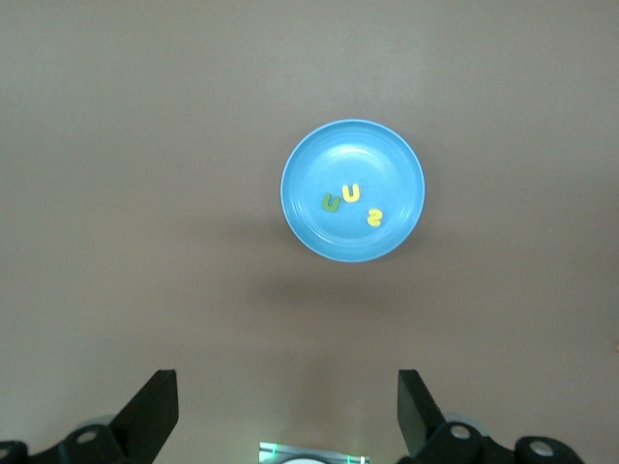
(1) Need the left-right offset of the blue plate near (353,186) wrt the fingertips. (in metres)
Solution: The left/right gap between the gripper fingers and the blue plate measures 0.067 m to the right.
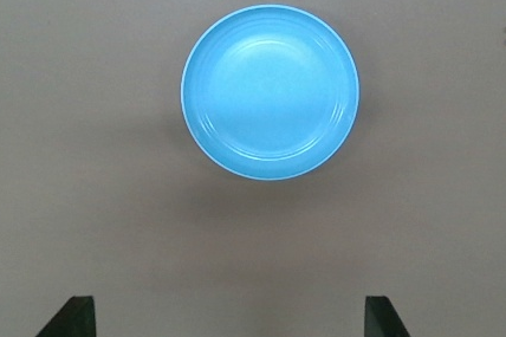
(2) Need the left-right offset of the blue plate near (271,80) wrt the fingertips. (in metres)
Solution: The left/right gap between the gripper fingers and the blue plate measures 0.022 m to the right.
